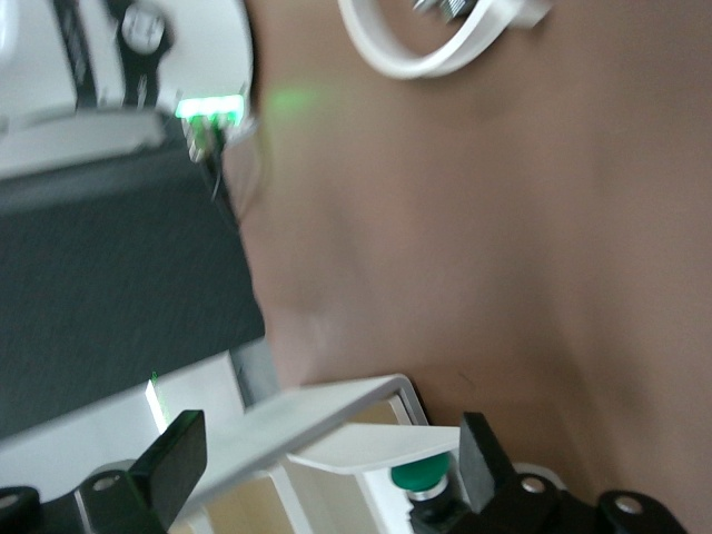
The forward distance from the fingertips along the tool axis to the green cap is 94mm.
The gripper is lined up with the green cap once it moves 48mm right and 72mm down.
